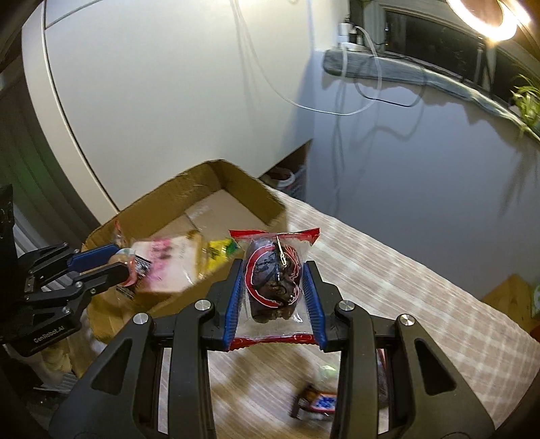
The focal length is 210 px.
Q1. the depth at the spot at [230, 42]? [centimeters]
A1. 29.9 centimeters.

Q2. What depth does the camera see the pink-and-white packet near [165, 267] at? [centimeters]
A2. 20.5 centimeters from the camera.

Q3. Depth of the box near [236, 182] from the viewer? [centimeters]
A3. 30.0 centimeters.

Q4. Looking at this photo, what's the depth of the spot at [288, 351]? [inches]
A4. 6.8 inches, roughly.

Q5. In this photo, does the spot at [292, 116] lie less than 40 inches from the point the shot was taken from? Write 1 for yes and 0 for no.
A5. 1

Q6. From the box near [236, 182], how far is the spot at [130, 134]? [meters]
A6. I get 0.197 meters.

